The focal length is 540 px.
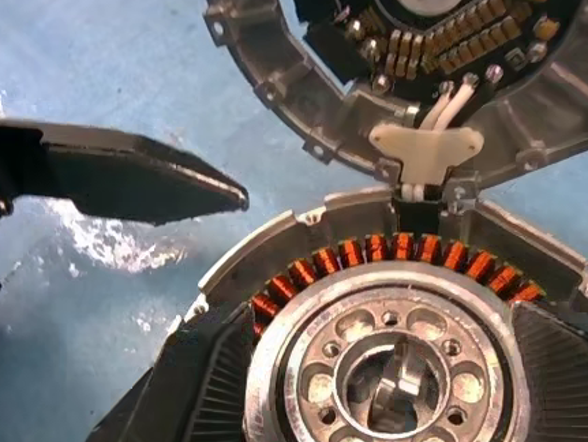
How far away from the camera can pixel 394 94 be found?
12.0 cm

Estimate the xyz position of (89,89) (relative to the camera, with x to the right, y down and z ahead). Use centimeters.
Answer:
(-8.8, -5.6, 24.0)

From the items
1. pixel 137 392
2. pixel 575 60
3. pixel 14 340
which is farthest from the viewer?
pixel 14 340

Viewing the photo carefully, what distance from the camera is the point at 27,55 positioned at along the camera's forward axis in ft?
0.86

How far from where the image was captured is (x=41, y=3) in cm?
29.0

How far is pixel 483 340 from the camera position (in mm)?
105

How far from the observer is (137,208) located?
0.16 metres

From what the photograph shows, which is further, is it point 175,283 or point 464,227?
point 175,283

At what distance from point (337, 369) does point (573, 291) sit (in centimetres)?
5.3

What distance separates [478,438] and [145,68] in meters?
0.21

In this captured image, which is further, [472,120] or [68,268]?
[68,268]

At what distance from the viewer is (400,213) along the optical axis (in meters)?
0.13

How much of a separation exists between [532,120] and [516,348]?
46 mm

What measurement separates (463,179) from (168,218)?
0.272 ft

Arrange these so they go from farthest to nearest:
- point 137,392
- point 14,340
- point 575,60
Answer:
point 14,340 → point 575,60 → point 137,392

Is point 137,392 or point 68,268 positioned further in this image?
point 68,268

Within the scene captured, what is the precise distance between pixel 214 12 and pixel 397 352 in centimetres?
8.1

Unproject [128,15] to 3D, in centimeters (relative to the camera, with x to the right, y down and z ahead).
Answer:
(-7.8, -9.8, 26.7)

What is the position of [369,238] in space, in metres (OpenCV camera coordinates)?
(0.018, 0.004, 0.129)

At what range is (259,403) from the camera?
10.9 cm

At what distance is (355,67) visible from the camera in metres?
0.12

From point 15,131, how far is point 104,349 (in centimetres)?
6.7

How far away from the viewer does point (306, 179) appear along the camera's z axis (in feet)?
0.61
